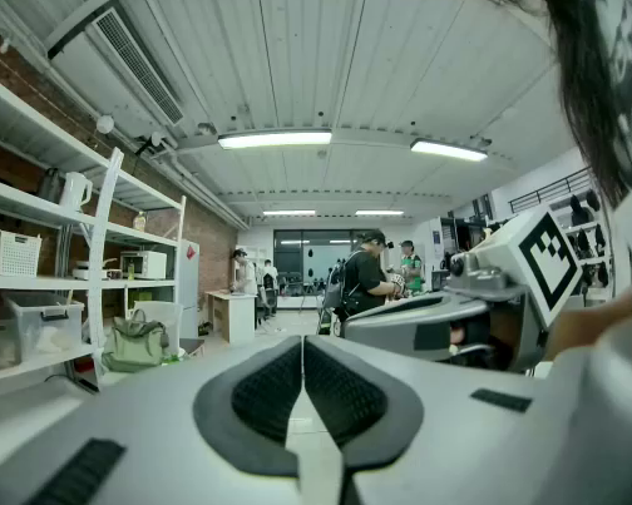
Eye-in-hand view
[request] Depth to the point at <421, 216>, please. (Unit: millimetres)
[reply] 4848 millimetres, roughly.
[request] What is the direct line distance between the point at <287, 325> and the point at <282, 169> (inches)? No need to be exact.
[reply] About 119 inches.
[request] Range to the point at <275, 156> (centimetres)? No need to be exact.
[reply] Around 262 centimetres.
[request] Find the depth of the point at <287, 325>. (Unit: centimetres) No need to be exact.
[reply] I'd estimate 374 centimetres.
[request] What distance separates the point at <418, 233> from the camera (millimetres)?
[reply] 5010 millimetres or so.
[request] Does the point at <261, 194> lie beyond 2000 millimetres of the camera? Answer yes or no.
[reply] Yes
